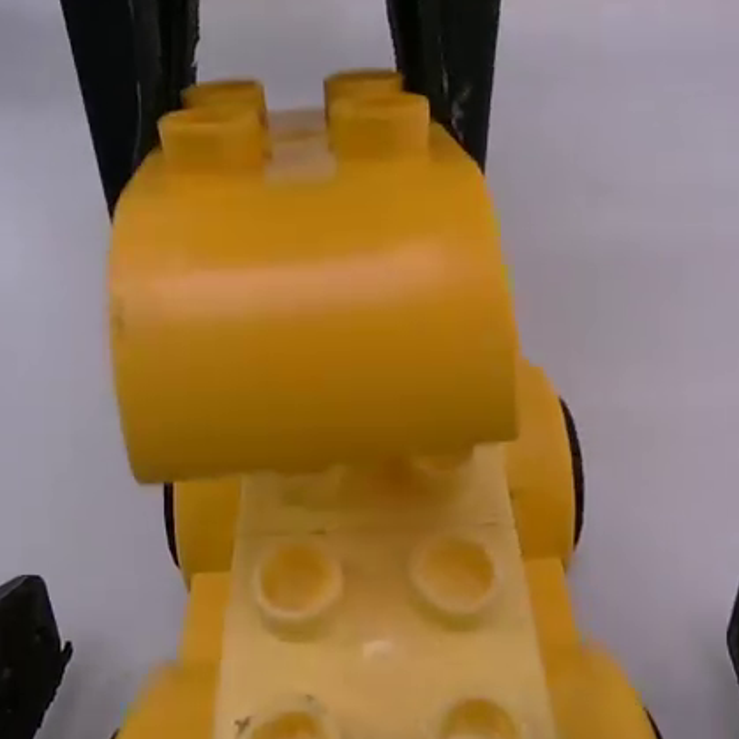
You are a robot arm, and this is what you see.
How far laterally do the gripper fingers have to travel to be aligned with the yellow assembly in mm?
5 mm to the left

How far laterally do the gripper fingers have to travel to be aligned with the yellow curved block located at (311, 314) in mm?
8 mm to the left

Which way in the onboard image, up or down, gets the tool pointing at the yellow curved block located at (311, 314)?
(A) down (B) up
(B)

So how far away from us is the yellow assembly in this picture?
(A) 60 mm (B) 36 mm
(A)

